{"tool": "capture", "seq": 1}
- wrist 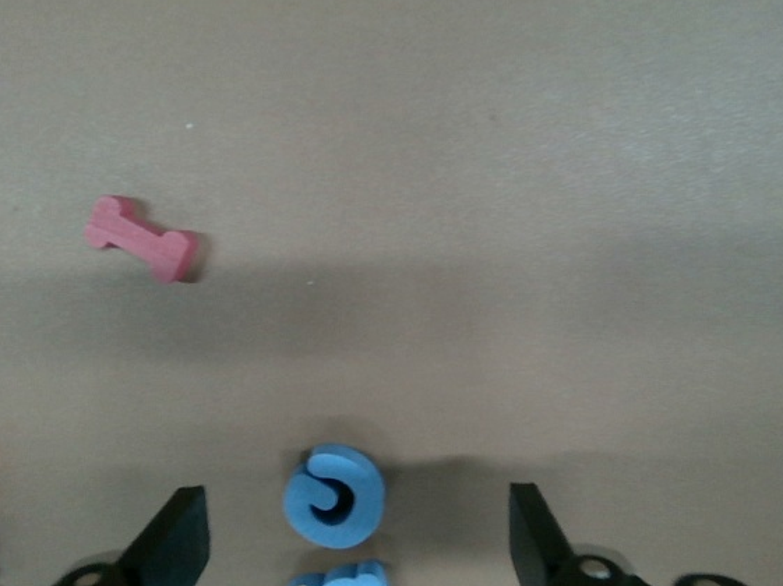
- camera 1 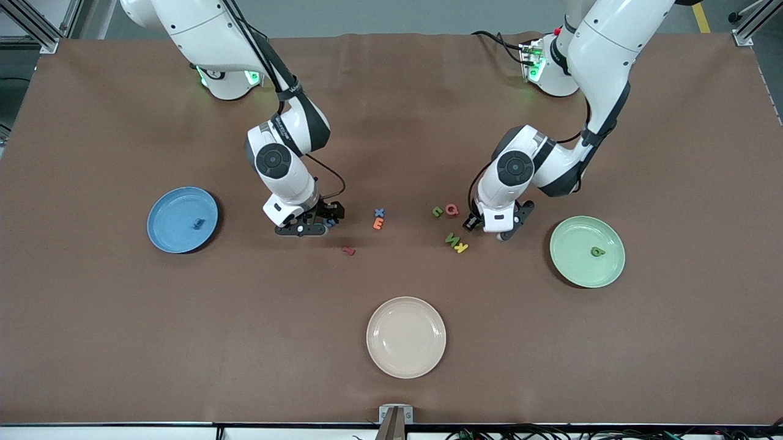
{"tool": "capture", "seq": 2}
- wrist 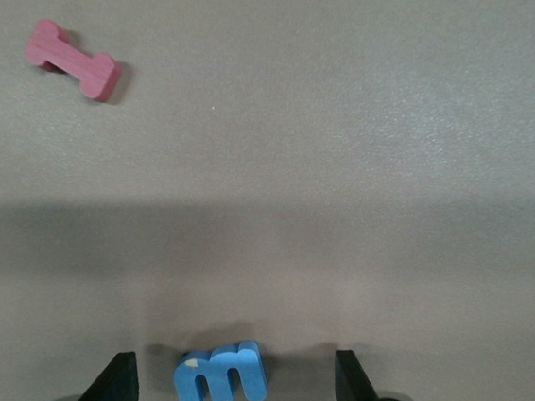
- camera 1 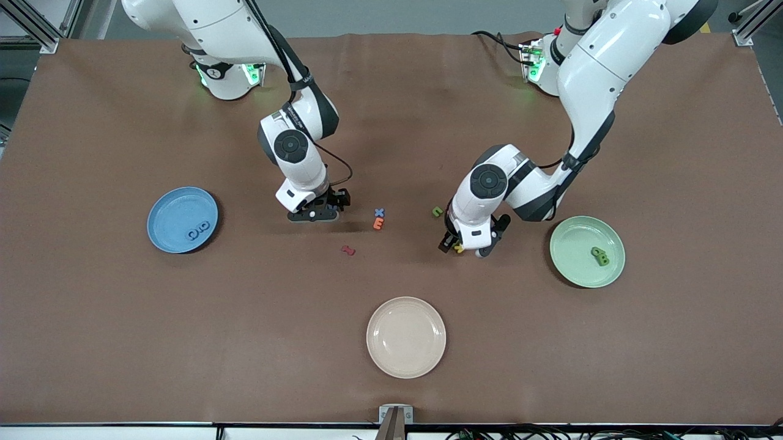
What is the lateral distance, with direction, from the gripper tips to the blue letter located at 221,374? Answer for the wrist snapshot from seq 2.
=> Left: 5 mm.
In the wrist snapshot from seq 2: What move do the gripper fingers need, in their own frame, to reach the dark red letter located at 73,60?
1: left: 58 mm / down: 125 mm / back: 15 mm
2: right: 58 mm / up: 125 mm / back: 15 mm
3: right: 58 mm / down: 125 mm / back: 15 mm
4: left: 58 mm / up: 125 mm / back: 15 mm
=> 4
